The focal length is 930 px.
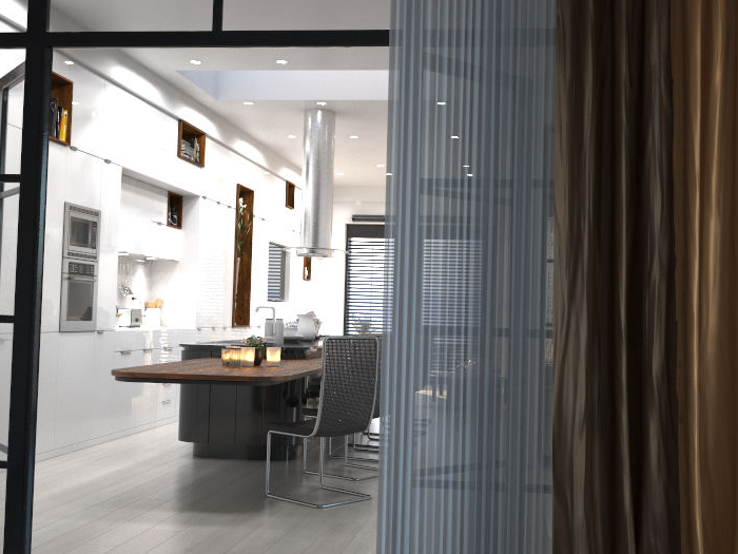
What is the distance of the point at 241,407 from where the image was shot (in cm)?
720

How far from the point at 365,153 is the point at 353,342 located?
7.37 meters

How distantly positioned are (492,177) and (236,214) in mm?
8829

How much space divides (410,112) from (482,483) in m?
1.20

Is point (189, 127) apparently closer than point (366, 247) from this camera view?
Yes

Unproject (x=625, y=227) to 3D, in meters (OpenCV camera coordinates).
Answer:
(0.77, -0.15, 2.75)

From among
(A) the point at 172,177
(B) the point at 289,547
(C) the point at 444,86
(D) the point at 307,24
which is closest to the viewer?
(C) the point at 444,86

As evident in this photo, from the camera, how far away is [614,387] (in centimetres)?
274

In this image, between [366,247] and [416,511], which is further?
[366,247]

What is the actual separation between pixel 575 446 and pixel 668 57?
4.02ft

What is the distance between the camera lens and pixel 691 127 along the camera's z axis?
276cm

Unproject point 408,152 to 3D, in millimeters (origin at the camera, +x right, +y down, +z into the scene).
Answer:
(127, -398, 2989)

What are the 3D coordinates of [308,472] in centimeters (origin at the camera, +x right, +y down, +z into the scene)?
(-43, 140, 674)

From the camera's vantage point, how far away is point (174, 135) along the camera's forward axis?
9536mm

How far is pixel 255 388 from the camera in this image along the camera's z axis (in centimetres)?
719

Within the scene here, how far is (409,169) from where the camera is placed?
118 inches

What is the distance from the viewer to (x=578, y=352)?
8.96ft

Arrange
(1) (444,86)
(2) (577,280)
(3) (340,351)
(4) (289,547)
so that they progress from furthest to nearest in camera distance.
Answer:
1. (3) (340,351)
2. (4) (289,547)
3. (1) (444,86)
4. (2) (577,280)

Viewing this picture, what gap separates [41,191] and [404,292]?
1434mm

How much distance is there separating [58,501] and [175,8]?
11.1 ft

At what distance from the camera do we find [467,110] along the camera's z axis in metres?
2.96

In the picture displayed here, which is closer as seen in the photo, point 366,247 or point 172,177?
point 172,177

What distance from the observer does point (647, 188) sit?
2788 millimetres
